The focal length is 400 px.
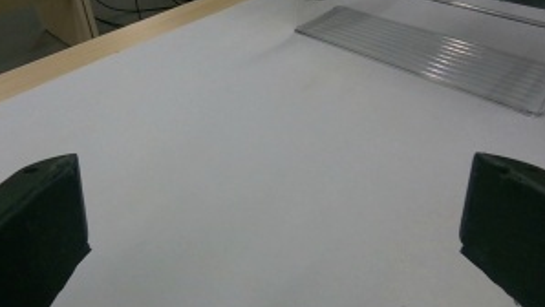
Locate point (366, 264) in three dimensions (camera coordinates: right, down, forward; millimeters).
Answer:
(53, 63, 234)

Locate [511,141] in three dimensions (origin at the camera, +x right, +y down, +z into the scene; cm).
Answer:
(18.3, -0.9, 32.0)

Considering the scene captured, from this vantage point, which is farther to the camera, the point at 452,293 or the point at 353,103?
the point at 353,103

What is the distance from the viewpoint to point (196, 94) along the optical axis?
358 mm

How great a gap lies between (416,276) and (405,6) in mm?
263

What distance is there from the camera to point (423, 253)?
240 mm

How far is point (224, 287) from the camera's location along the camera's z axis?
0.716ft

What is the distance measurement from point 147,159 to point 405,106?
220 millimetres

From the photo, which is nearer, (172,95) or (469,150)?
(469,150)

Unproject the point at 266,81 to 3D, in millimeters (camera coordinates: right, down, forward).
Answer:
(-7, -69, 376)

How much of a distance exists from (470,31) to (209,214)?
290mm

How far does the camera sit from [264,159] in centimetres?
29.6

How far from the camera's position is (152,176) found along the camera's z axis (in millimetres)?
279

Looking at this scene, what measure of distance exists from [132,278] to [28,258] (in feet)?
0.541

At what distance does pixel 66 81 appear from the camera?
369 mm

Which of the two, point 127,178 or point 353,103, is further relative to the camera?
point 353,103

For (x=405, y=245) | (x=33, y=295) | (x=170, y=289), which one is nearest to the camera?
(x=33, y=295)

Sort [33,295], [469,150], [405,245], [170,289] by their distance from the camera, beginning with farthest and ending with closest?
[469,150] → [405,245] → [170,289] → [33,295]

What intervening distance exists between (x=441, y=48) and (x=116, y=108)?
0.320m

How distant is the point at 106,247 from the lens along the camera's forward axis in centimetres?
23.3

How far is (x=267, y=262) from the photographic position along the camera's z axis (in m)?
0.231

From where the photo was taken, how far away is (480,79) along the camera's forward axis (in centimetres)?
37.3

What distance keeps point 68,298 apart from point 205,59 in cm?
26.8
